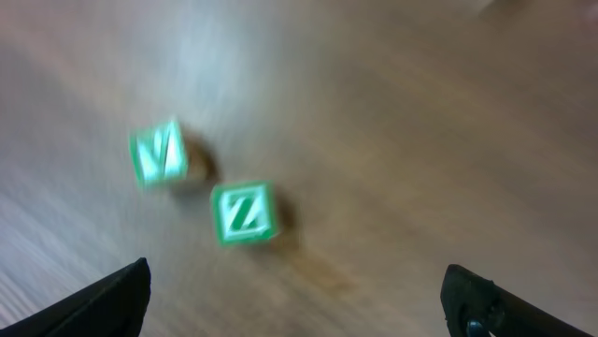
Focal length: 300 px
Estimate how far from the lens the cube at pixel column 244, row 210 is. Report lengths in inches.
Around 6.0 inches.

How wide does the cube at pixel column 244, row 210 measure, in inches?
Around 1.2 inches.

